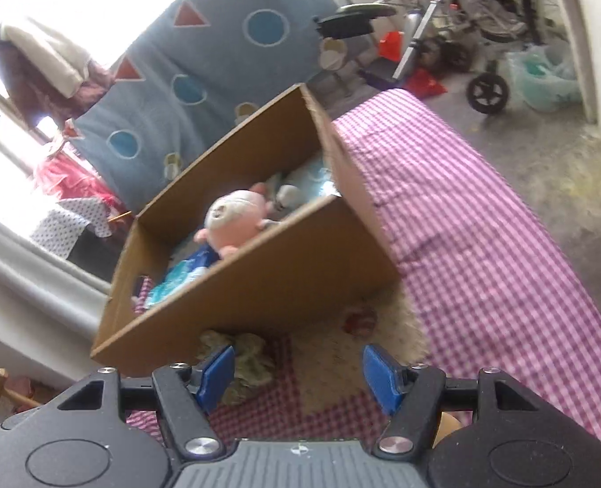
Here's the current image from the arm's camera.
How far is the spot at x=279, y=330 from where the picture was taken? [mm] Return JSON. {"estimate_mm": 325}
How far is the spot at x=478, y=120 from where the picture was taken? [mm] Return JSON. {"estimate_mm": 1009}
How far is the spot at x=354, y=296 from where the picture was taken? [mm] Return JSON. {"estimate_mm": 302}
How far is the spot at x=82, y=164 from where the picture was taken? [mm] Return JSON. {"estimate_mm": 1885}
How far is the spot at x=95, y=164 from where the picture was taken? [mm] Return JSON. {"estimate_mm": 1821}
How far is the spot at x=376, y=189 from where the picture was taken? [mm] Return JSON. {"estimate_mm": 383}
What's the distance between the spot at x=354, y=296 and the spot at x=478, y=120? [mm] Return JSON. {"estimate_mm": 1045}
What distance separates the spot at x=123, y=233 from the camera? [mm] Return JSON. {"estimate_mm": 2075}
